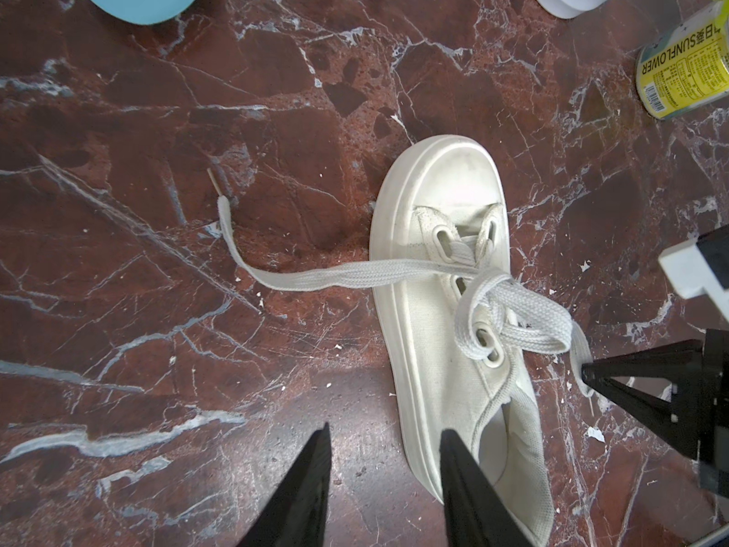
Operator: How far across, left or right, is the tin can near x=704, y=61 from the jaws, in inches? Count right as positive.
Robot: 12.1
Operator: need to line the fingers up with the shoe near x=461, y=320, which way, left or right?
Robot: right
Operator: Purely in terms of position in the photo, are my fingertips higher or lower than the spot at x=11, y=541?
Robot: higher
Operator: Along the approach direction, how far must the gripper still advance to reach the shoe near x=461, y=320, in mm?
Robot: 68
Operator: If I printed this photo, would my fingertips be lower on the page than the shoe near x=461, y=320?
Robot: yes
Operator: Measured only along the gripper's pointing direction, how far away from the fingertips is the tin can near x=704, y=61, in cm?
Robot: 27.9
